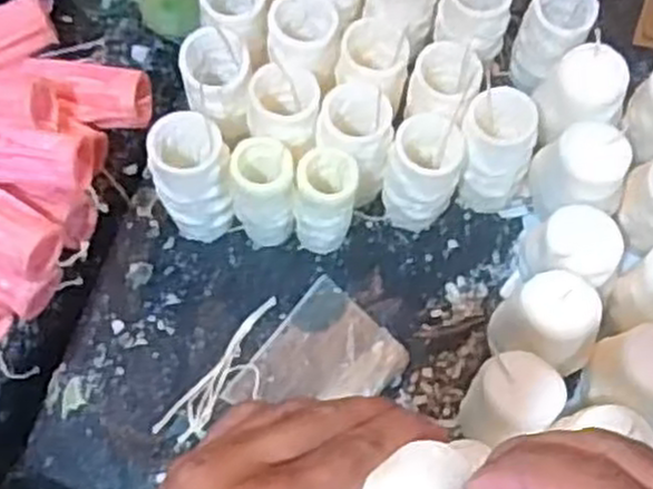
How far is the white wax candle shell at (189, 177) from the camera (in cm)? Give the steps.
Edges: (184, 111), (195, 241)
Physical size ≈ 11.3 cm
Size in the image = sqrt((195 - 184)^2 + (241 - 111)^2) = 130 px
Focal length ≈ 830 px
Distance from the camera = focal length * physical size / size in the image = 830 * 11.3 / 130 = 72.1 cm
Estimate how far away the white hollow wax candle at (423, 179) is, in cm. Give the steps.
Edges: (437, 113), (408, 231)
Physical size ≈ 10.8 cm
Size in the image = sqrt((437 - 408)^2 + (231 - 113)^2) = 122 px
Distance from the camera = focal length * physical size / size in the image = 830 * 10.8 / 122 = 73.5 cm
